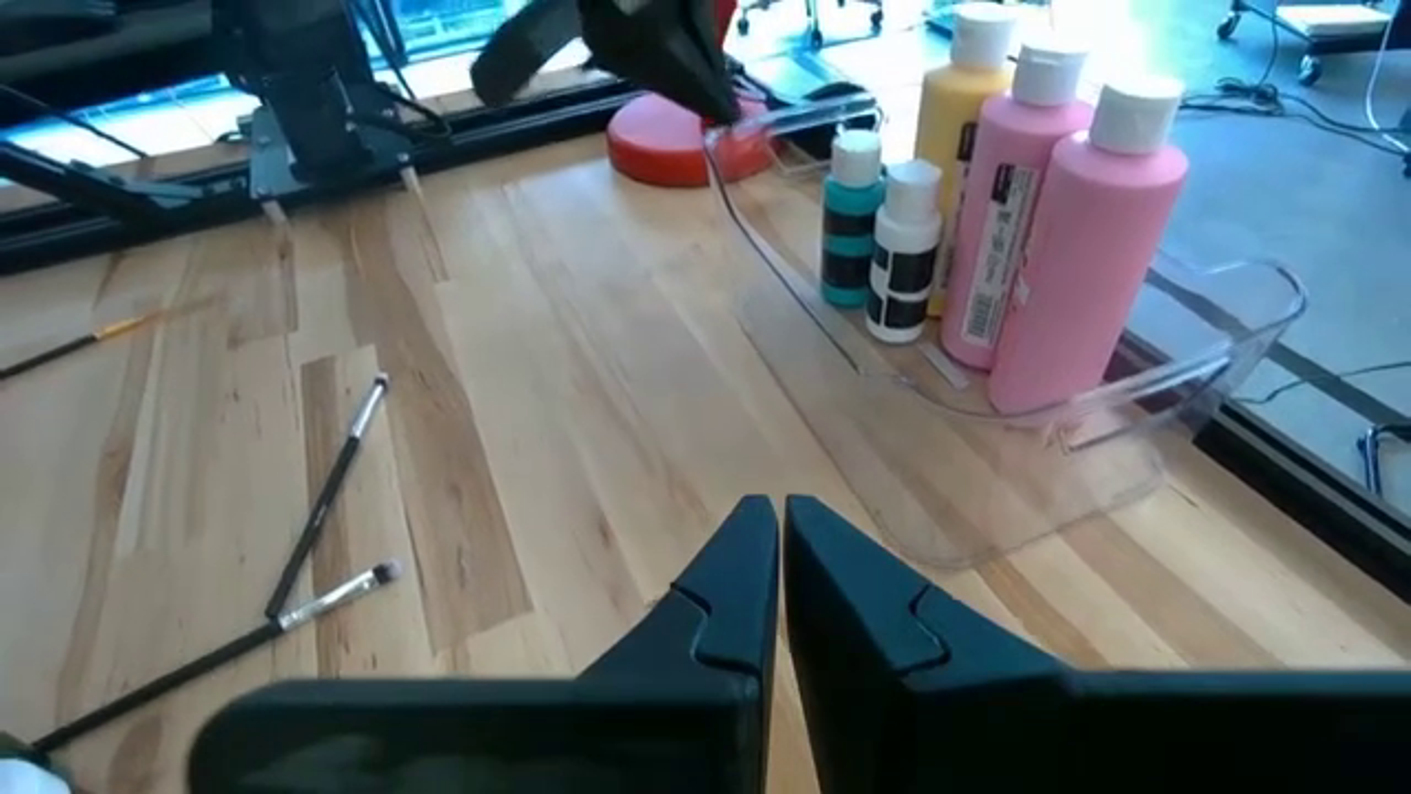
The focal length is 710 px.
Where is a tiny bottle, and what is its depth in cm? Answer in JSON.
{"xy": [909, 217], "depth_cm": 36.7}
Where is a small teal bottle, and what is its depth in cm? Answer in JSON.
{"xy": [854, 188], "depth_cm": 39.4}
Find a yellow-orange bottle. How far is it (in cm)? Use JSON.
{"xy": [973, 78], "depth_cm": 34.0}
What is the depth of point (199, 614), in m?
0.311
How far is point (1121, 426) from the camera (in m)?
0.261
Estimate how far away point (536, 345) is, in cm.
43.5
